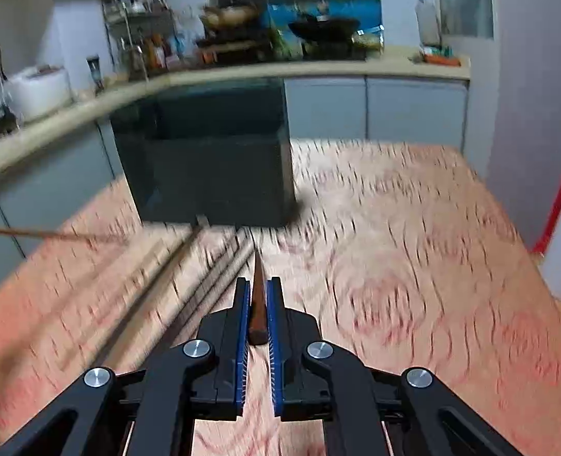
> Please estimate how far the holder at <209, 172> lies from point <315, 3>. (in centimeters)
146.4 centimeters
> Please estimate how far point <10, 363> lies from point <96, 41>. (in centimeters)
150.3 centimeters
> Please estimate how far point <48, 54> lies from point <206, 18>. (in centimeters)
75.1 centimeters
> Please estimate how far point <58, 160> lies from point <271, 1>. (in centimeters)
131.4 centimeters
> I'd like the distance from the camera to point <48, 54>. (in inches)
38.4 inches
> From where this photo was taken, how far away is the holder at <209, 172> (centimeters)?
34.5 centimeters
